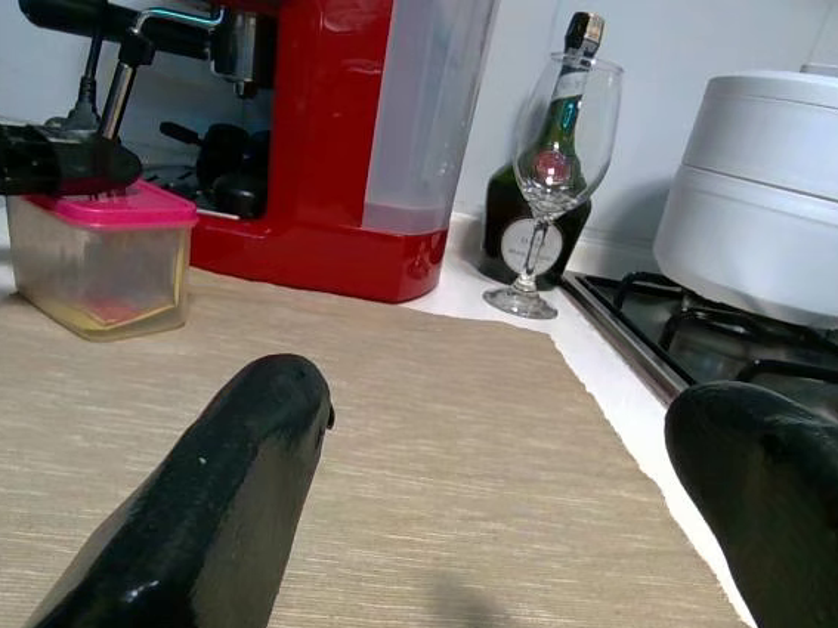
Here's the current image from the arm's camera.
Prompt: Could you tell me whether the pink-lidded container would fit into a gap 20 cm wide? True or false?
Response: True

Prompt: What distance separates the dark bottle at (507, 222) from the camera?
Response: Roughly 56.5 cm

Prompt: Ranking the pink lid and the red coffee machine by distance from the camera, which comes out farther?
Response: The red coffee machine

